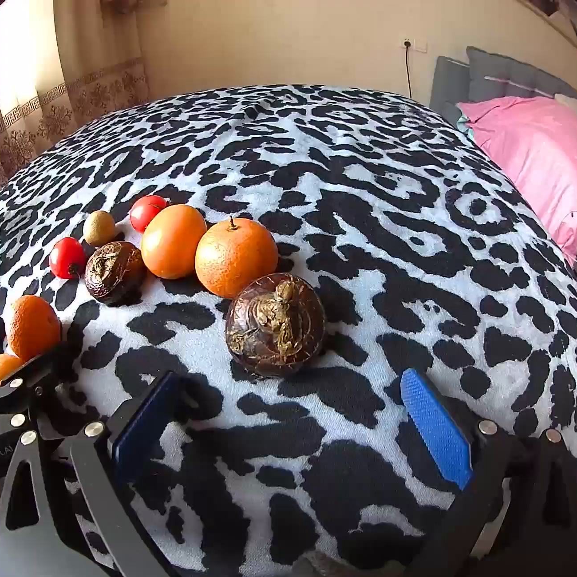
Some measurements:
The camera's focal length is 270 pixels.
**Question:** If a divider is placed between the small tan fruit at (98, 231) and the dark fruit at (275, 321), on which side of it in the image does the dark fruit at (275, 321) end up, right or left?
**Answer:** right

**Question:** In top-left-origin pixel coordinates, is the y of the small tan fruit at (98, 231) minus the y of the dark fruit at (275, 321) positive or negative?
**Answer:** negative

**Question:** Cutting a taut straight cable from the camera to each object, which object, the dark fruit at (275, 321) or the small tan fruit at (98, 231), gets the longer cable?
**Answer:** the small tan fruit

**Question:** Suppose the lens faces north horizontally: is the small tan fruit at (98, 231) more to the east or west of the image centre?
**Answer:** west

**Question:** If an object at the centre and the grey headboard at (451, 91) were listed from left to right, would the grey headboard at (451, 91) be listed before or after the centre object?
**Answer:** after

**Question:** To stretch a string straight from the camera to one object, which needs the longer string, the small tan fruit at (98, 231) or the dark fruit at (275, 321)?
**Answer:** the small tan fruit

